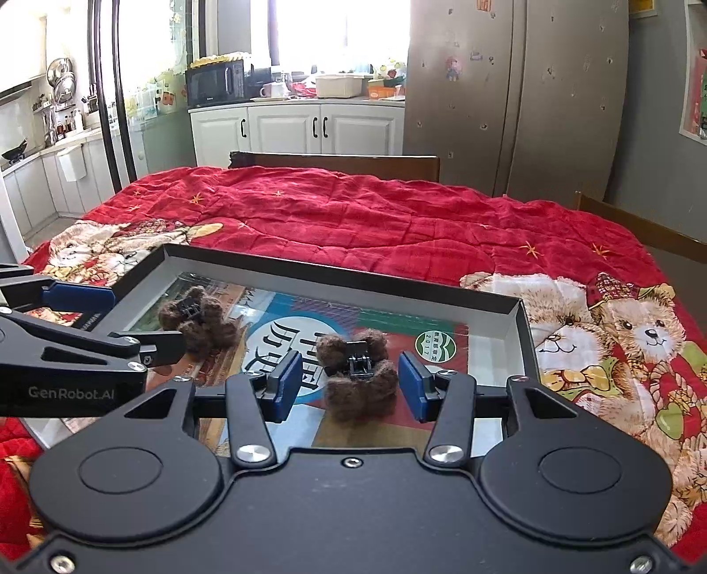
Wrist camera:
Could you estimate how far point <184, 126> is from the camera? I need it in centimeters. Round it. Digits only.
189
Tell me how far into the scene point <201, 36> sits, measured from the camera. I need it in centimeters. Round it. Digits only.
167
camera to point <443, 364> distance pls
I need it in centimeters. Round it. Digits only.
21
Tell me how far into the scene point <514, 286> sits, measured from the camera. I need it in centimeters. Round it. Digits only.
29
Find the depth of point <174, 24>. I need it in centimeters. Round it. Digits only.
146
